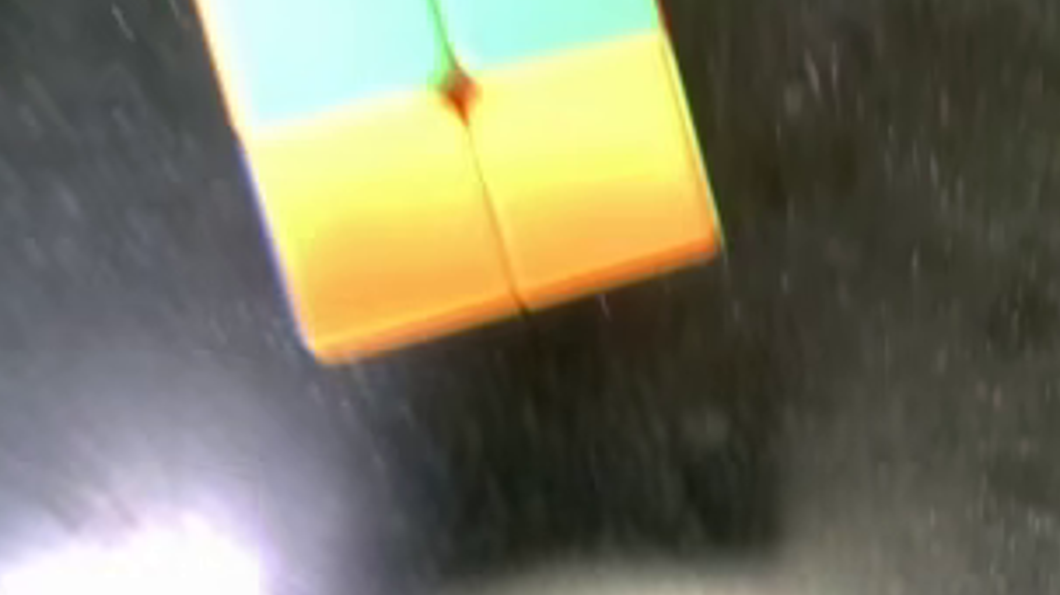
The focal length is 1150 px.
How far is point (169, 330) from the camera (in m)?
0.173
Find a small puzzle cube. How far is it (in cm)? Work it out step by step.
Pixel: (432, 8)
Edges: (244, 144), (658, 26)
Apparent size = √((658 − 244)² + (144 − 26)²) = 430 px
Physical size ≈ 4.9 cm
Depth = focal length × physical size ÷ apparent size = 1150 × 4.9 ÷ 430 = 13.1 cm
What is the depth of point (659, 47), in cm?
13.4
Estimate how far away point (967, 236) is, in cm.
19.2
